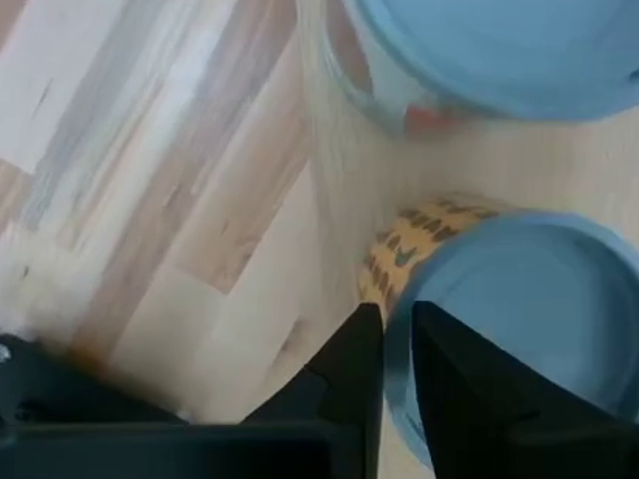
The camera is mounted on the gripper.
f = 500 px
What is the depth value of pixel 185,11?
[1] 121.4 centimeters [2] 59.2 centimeters [3] 28.8 centimeters [4] 249.1 centimeters
3
What's the depth to pixel 51,422?
[1] 13.9 centimeters [2] 28.3 centimeters [3] 58.0 centimeters
2
What's the distance between pixel 51,422 and pixel 469,137?
[1] 58.8 centimeters [2] 26.7 centimeters [3] 5.5 centimeters [4] 12.2 centimeters
2
Given pixel 348,392 and pixel 469,137, return the one closer to the camera.
[1] pixel 348,392 [2] pixel 469,137
1
Which one is deeper in the image, pixel 64,84 or pixel 503,30?
[1] pixel 64,84 [2] pixel 503,30
1
